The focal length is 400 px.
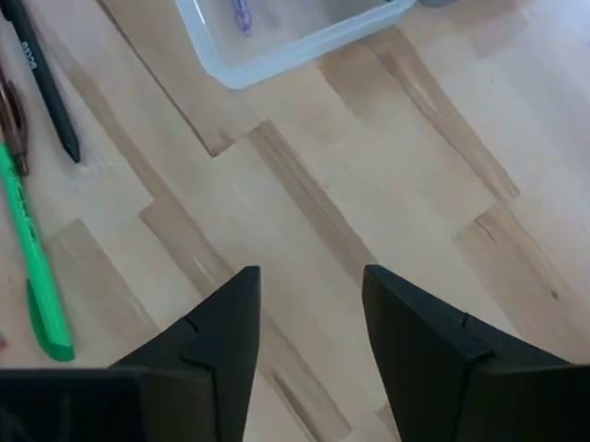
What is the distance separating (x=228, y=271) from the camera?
24.3 centimetres

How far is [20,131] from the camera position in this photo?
9.36 inches

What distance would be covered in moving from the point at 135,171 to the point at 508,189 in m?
0.23

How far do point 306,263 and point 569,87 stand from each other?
0.675 feet

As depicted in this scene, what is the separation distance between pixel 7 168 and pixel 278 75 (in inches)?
6.86

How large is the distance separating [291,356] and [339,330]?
0.03 metres

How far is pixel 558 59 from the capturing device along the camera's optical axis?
0.861 feet

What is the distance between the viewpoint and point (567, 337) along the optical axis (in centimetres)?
25.1

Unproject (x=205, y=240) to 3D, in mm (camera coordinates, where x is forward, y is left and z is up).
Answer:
(244, 55, -12)

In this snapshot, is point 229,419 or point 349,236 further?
point 349,236

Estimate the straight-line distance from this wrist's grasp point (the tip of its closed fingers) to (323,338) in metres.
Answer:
0.14

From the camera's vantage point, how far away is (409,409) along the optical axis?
0.09 meters

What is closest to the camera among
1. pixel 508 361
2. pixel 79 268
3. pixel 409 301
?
pixel 508 361

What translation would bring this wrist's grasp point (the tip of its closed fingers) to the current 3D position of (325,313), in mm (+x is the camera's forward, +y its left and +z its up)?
(135, -11, -38)

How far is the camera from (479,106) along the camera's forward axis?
0.846 ft

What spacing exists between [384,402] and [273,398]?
0.220 feet

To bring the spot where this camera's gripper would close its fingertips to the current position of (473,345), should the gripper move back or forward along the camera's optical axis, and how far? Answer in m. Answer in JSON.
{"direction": "back", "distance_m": 0.044}

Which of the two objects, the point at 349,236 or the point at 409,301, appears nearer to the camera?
the point at 409,301

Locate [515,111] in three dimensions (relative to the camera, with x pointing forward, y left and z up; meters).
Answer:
(0.259, -0.142, 0.071)

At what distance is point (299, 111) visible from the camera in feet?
0.83

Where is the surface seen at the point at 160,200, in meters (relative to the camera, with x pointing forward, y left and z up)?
(0.244, 0.083, 0.013)

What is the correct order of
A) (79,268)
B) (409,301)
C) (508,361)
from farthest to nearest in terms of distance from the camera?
(79,268)
(409,301)
(508,361)

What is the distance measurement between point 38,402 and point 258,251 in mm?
214

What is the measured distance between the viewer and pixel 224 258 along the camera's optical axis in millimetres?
244

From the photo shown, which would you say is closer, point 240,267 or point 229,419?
point 229,419

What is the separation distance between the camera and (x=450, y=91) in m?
0.26

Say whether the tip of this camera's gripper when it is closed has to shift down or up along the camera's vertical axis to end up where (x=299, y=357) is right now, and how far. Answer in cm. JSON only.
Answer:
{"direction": "down", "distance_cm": 6.5}
